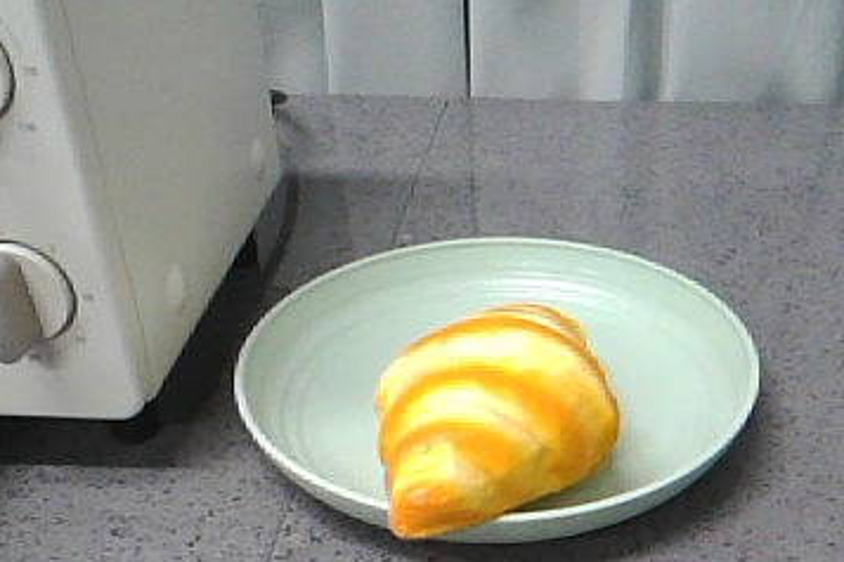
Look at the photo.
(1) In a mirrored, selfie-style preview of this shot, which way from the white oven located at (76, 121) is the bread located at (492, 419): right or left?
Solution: left
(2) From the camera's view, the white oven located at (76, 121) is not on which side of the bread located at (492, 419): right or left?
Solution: right
